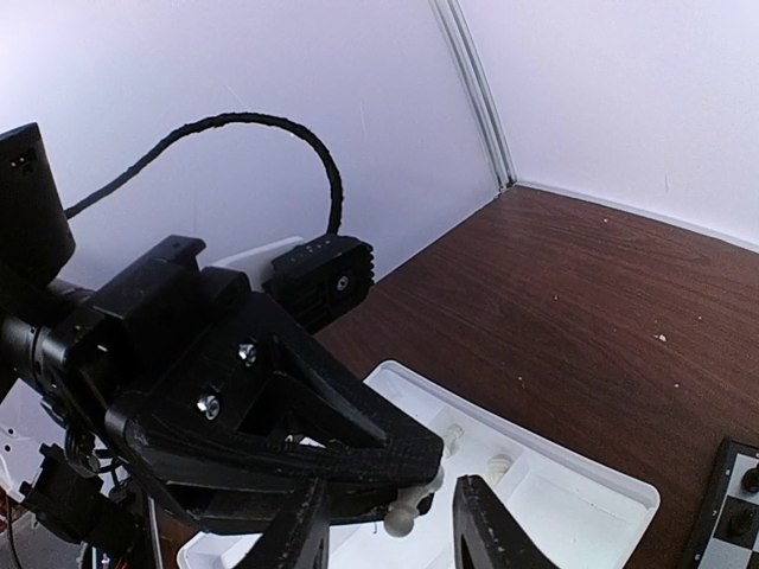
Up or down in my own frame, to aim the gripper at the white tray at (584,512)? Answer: Down.
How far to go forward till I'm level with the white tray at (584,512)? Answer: Approximately 0.080 meters.
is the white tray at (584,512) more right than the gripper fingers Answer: Yep
